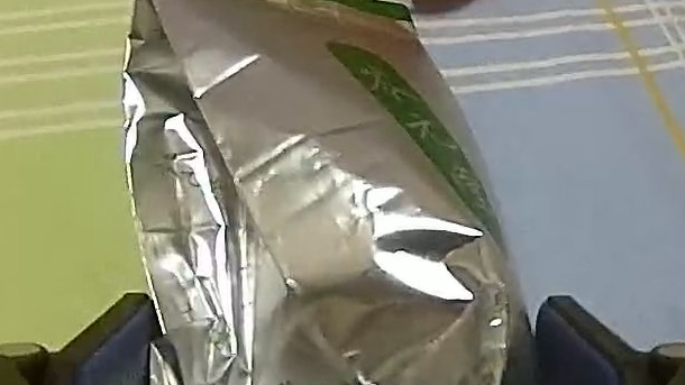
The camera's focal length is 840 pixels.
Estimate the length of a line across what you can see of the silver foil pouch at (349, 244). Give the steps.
Real span ≈ 6.2 cm
Opposite edges: (143, 261), (498, 233)
Apparent span = √((498 - 143)² + (261 - 233)²) = 356 px
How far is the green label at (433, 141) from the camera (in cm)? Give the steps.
Real span ≈ 4.4 cm
Opposite edges: (350, 45), (492, 208)
Apparent span = √((492 - 350)² + (208 - 45)²) = 216 px
Distance from the camera = focal length · real span / apparent span = 840 · 4.4 / 216 = 17.1 cm
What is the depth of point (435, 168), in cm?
15.2
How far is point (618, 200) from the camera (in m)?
0.21
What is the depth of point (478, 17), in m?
0.24
